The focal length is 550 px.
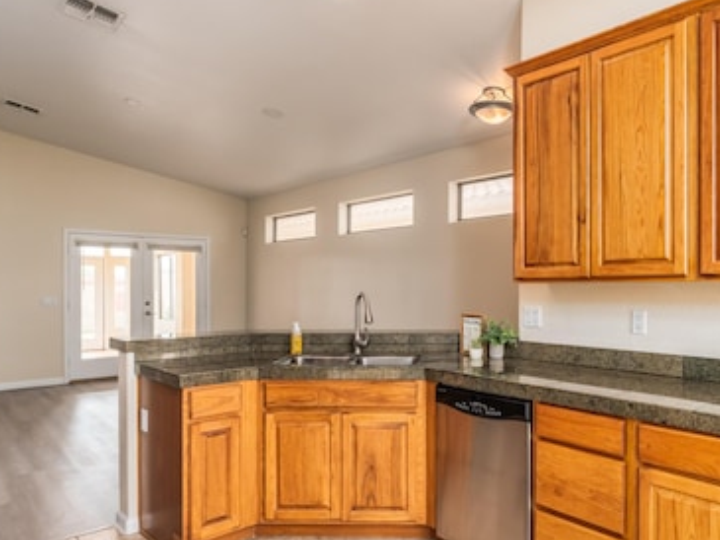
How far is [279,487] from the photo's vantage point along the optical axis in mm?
2831

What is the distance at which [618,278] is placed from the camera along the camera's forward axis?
2.17m

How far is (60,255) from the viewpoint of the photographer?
306 inches

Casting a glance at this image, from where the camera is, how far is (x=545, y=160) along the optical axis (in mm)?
2477

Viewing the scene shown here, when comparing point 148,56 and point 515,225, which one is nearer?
point 515,225

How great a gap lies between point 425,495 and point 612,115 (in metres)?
2.01

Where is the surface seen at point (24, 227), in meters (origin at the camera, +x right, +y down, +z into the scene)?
(-4.07, -0.49, 7.59)

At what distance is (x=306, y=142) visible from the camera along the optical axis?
613 cm

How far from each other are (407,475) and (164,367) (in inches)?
51.8

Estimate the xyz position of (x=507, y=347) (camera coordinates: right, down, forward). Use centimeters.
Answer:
(83, 44, 292)

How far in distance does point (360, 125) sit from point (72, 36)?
2.30m

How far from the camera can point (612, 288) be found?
97.7 inches

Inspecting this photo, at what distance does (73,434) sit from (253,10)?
3.88 metres

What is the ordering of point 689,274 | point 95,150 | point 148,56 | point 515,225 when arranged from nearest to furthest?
point 689,274, point 515,225, point 148,56, point 95,150

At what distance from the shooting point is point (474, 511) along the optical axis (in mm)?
2428

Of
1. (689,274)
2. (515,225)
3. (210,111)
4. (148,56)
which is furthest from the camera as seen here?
(210,111)

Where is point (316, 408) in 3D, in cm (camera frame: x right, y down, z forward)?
(-20, 71, 278)

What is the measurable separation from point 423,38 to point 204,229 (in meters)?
6.00

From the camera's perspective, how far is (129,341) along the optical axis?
3.10 m

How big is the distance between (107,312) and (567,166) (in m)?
7.34

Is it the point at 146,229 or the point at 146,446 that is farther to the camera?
the point at 146,229

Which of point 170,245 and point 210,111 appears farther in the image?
point 170,245

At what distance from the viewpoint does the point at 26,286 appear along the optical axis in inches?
298
